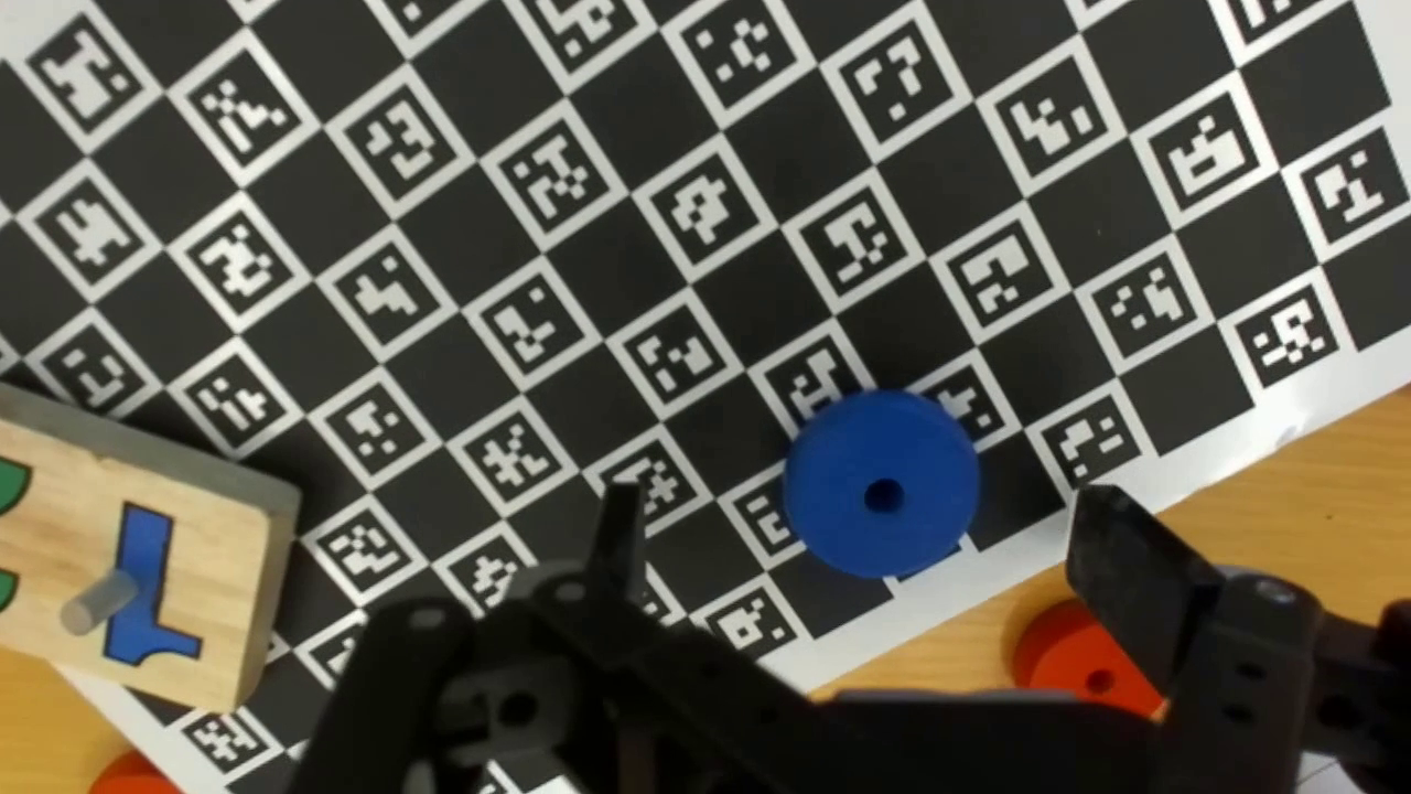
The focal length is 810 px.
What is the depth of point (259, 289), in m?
0.16
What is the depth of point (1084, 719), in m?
0.09
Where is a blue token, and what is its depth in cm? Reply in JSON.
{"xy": [882, 435], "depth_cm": 15.2}
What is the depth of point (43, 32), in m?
0.14
